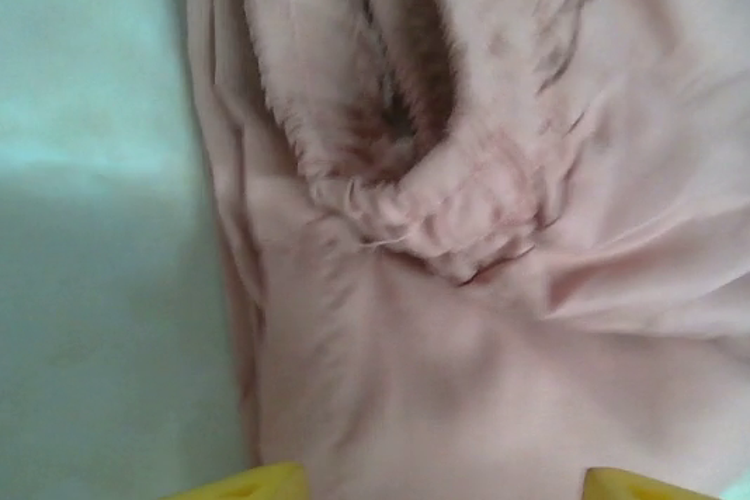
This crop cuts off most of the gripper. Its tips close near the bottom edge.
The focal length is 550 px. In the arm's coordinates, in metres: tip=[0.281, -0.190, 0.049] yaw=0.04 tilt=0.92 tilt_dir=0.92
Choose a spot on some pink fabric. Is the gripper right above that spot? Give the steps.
Pink fabric: pixel (541, 287)
Where the gripper would land: (342, 473)
Error right in the picture ≈ 0.035 m
Error up in the picture ≈ 0.042 m
Picture right, in the arm's axes = (cos(yaw), sin(yaw)) = (cos(0.04), sin(0.04)) = (0.999, 0.040)
Picture up, in the arm's axes = (-sin(yaw), cos(yaw)) = (-0.040, 0.999)
Move = error right × picture right + error up × picture up = 0.035 × (0.999, 0.040) + 0.042 × (-0.040, 0.999) = (0.033, 0.043) m
New position = tip + move = (0.281, -0.190) + (0.033, 0.043) = (0.314, -0.147) m
Length of the move = √(0.033² + 0.043²) = 0.054 m
Lined up (within 0.02 m)? 0.054 ≥ 0.02, so no
